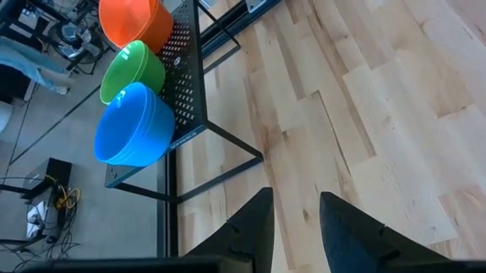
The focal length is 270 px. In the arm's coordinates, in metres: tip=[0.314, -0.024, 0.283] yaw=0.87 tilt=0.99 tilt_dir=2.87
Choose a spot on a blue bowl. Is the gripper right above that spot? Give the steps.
Blue bowl: pixel (122, 126)
Spot straight below the gripper: (409, 271)
Gap right in the image: about -0.333 m
Gap up in the image: about 0.207 m
Image right, in the arm's axes = (cos(yaw), sin(yaw)) = (cos(0.87), sin(0.87)) = (0.645, 0.764)
Image up, in the arm's axes = (-sin(yaw), cos(yaw)) = (-0.764, 0.645)
Move = gap right * image right + gap up * image up = -0.333 * (0.645, 0.764) + 0.207 * (-0.764, 0.645) = (-0.373, -0.121) m
Target = tip + move = (0.314, -0.024) + (-0.373, -0.121) = (-0.059, -0.145) m
Length of the move = sqrt((-0.373)^2 + (-0.121)^2) = 0.392 m
Lined up (within 0.02 m)? 0.392 >= 0.02, so no
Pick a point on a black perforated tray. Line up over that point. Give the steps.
Black perforated tray: pixel (182, 91)
Spot straight below the gripper: (409, 271)
Gap right in the image: about -0.240 m
Gap up in the image: about 0.254 m
Image right, in the arm's axes = (cos(yaw), sin(yaw)) = (cos(0.87), sin(0.87)) = (0.645, 0.764)
Image up, in the arm's axes = (-sin(yaw), cos(yaw)) = (-0.764, 0.645)
Move = gap right * image right + gap up * image up = -0.240 * (0.645, 0.764) + 0.254 * (-0.764, 0.645) = (-0.349, -0.020) m
Target = tip + move = (0.314, -0.024) + (-0.349, -0.020) = (-0.035, -0.044) m
Length of the move = sqrt((-0.349)^2 + (-0.020)^2) = 0.350 m
Lined up before moving (within 0.02 m)? 0.350 >= 0.02, so no
